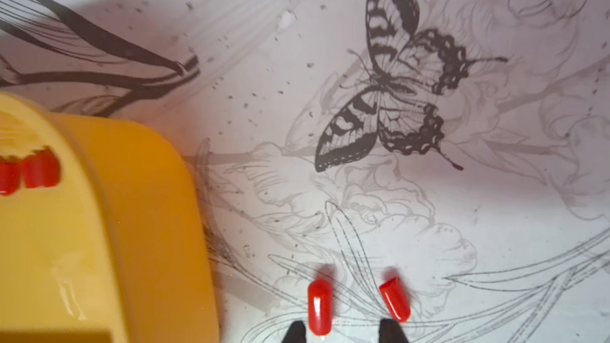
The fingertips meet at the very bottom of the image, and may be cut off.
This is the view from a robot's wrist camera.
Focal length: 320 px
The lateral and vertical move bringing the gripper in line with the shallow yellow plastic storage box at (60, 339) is 179 mm left and 96 mm down.
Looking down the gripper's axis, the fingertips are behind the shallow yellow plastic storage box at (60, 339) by 67 mm.
